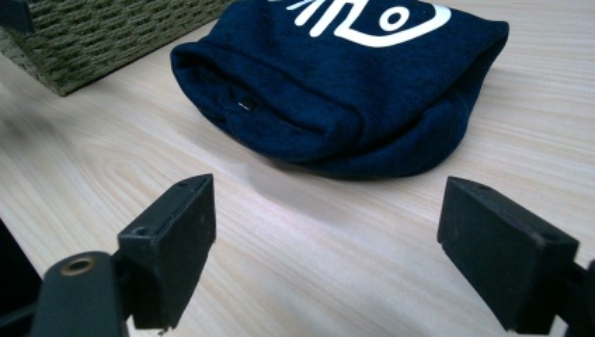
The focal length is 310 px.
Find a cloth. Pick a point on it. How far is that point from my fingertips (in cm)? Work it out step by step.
Where the fingertips would meet: at (321, 186), depth ≈ 11.2 cm
Cloth: at (337, 82), depth ≈ 18.4 cm
Forward = object depth - fingertip depth = 18.4 - 11.2 = 7.2 cm
Right of the fingertips ≈ 1.6 cm
Down from the fingertips ≈ -5.8 cm
Straight-line distance = √(forward² + right² + down²) = √(7.2² + 1.6² + (-5.8)²) = 9.4 cm
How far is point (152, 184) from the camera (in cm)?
20.2
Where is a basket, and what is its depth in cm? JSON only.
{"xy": [96, 34], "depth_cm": 31.8}
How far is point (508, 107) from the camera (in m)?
0.199
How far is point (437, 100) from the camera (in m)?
0.171
